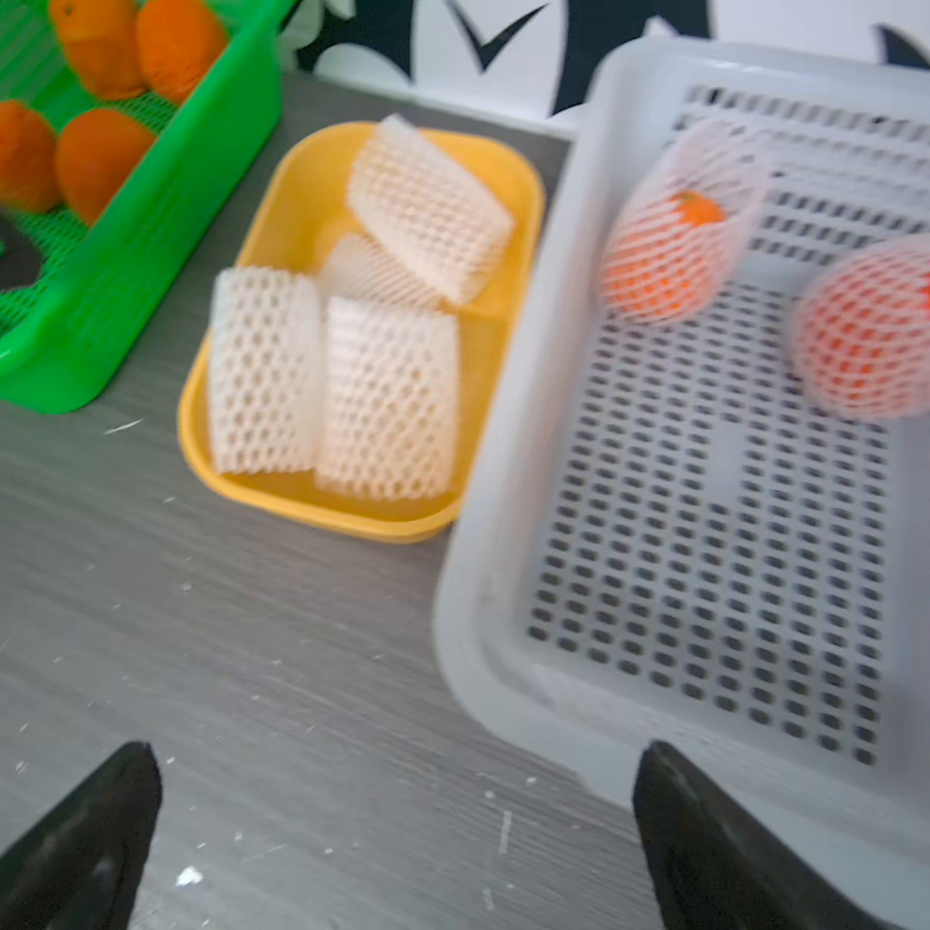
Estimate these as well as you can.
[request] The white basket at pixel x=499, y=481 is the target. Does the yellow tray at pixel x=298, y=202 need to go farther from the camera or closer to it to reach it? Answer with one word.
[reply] closer
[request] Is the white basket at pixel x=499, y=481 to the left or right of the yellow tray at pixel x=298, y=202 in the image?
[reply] right
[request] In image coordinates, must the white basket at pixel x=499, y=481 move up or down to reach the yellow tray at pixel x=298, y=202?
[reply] up
